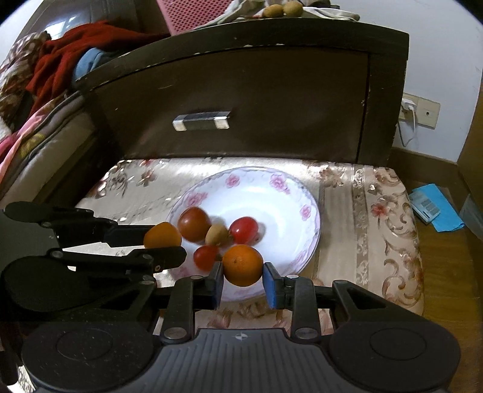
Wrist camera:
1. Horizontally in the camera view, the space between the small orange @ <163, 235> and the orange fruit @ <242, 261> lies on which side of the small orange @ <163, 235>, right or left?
right
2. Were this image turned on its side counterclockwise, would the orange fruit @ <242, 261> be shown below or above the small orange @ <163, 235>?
above
